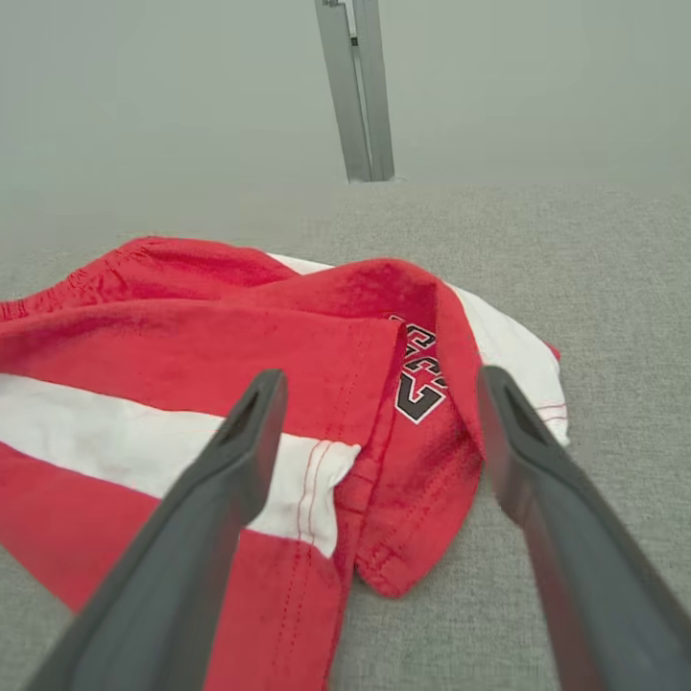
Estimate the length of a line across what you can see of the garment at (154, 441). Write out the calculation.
Physical size ~ 18.6 cm
Opposite edges: (28, 569), (328, 266)
Apparent size = sqrt((328 - 28)**2 + (569 - 266)**2) = 426 px
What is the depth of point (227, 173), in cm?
76.9
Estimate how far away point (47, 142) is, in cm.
78.6
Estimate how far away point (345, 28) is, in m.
0.603
